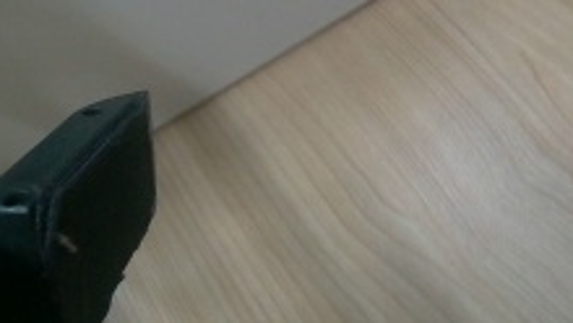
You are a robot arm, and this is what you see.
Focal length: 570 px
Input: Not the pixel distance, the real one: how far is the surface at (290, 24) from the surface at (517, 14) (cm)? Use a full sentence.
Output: The distance from the surface at (290, 24) to the surface at (517, 14) is 11.3 cm.
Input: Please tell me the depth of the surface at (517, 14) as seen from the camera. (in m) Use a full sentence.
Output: The estimated depth of the surface at (517, 14) from the camera is 0.270 m.
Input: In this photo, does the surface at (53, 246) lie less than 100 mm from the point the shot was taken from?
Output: Yes
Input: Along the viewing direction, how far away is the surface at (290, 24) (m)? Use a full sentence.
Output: In this image, the depth of the surface at (290, 24) is roughly 0.271 m.
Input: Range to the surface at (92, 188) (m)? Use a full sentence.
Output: The surface at (92, 188) appears at a camera distance of 0.076 m.
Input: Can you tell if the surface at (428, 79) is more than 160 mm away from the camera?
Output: Yes
